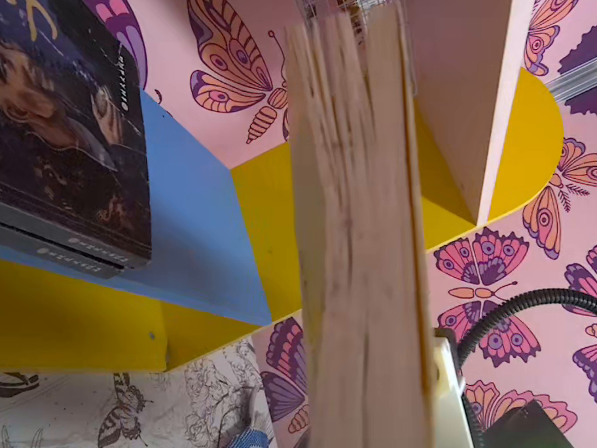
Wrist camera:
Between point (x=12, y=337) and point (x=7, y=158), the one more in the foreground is point (x=7, y=158).
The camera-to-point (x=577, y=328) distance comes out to 0.694 metres.
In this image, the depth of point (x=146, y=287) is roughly 0.315 metres.
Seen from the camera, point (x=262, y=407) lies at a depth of 0.748 metres.
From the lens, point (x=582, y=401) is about 0.659 metres away.
